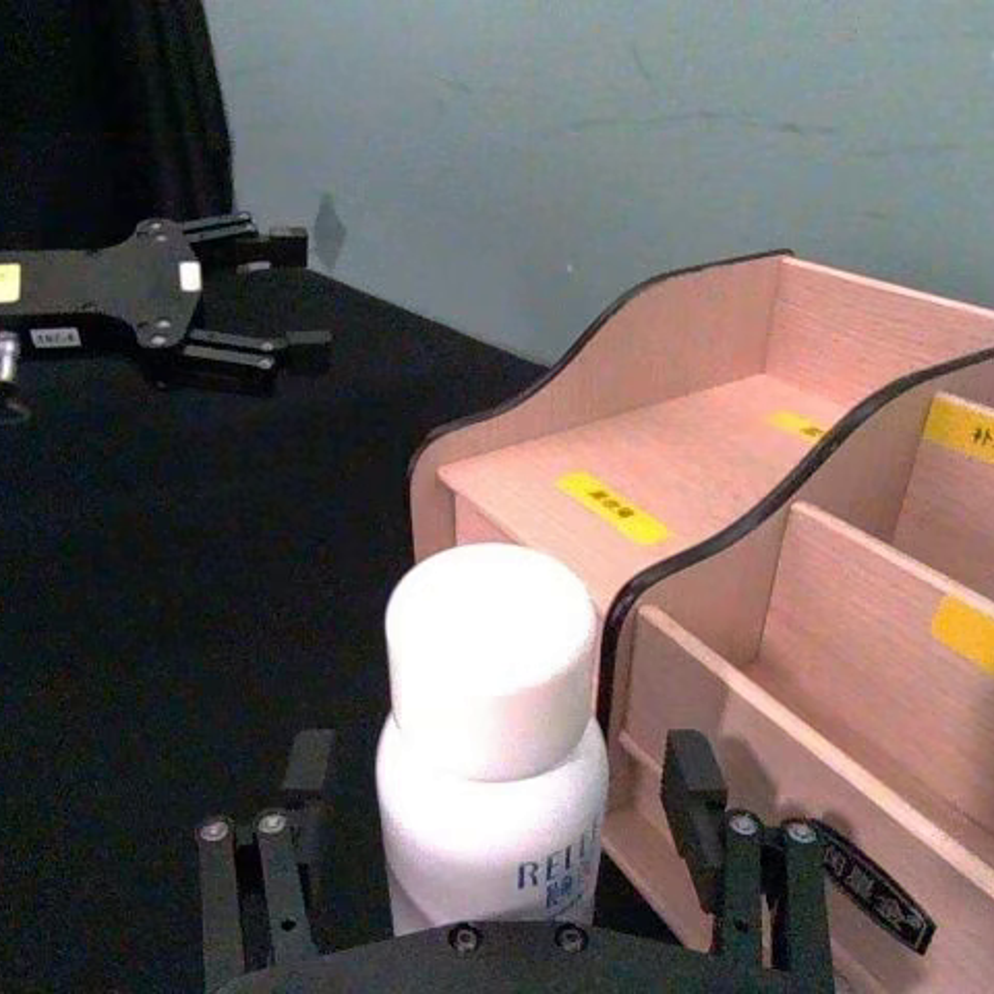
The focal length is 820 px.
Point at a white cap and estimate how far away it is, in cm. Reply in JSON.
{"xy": [489, 622], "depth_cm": 13.2}
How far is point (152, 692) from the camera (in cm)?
32.3
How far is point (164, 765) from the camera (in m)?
0.291
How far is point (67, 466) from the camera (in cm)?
48.7
